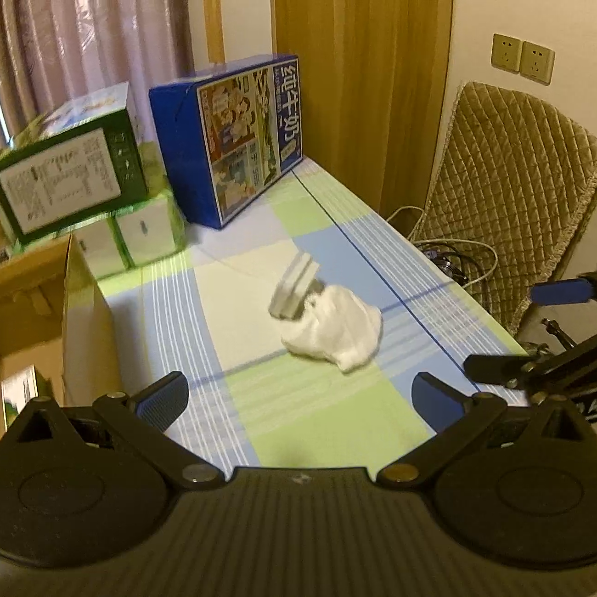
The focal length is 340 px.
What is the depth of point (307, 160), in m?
0.676
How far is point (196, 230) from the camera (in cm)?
51.1
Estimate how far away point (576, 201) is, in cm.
50.8
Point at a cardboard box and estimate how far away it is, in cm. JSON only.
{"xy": [229, 129], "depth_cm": 44.2}
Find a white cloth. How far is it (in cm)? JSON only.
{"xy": [339, 328], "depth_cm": 32.5}
